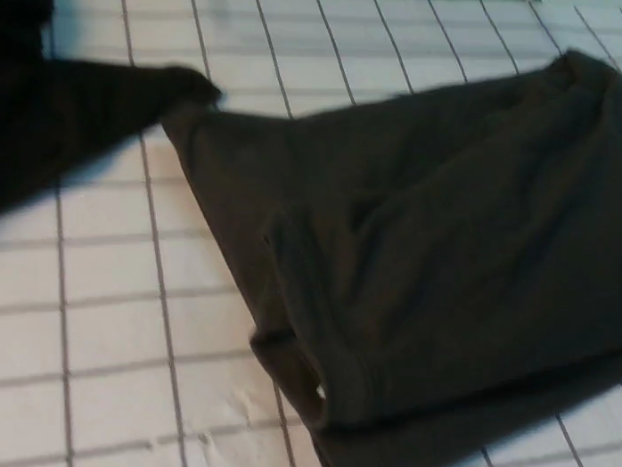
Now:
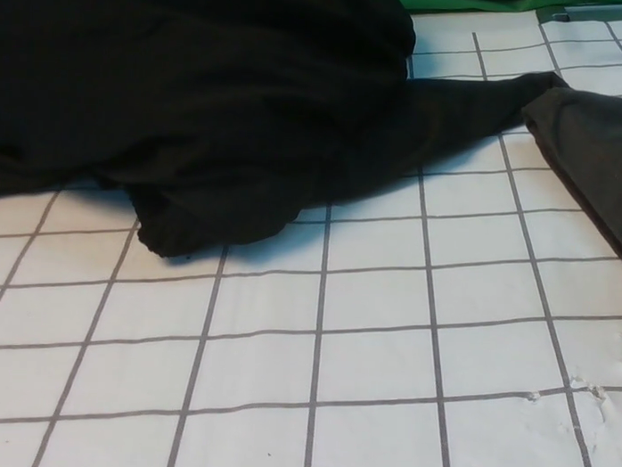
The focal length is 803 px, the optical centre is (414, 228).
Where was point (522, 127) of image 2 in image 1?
[162, 129]
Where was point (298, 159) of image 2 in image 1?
out of view
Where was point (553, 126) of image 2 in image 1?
[187, 147]
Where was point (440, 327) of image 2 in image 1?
[72, 376]
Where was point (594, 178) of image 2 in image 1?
[221, 211]
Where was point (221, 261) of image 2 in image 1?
out of view
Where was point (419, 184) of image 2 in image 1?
[56, 198]
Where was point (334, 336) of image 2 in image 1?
out of view
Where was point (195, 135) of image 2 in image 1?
out of view
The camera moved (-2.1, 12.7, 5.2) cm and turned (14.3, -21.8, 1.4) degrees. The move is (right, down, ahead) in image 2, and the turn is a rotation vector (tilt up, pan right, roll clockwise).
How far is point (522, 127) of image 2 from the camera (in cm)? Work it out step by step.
Same point in image 1: (162, 129)
Lens distortion: small
With the camera's turn undone = (162, 129) rotated by (-14.3, 21.8, -1.4) degrees = (477, 335)
Parallax in y = 335 − 127 = 208 px
Pixels from centre = 335 − 228 = 107 px
Depth = (focal length × move down − pixels from centre × move ahead) / parallax = (803 × 12.7 − 107 × 5.2) / 208 = (10198.1 − 556.4) / 208 = 9641.7 / 208 = 46.4 cm
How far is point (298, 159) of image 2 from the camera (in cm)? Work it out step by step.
Same point in image 1: out of view, so can't triangulate
Estimated depth ≈ 37.7 cm
